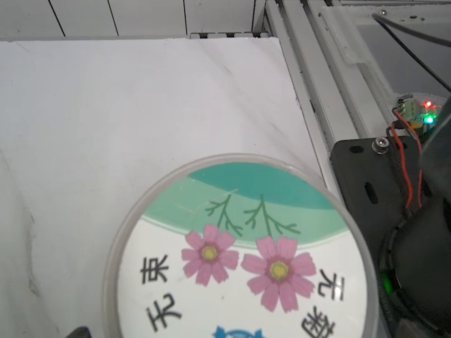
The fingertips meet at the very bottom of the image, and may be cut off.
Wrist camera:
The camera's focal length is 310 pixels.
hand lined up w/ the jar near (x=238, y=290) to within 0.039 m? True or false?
true
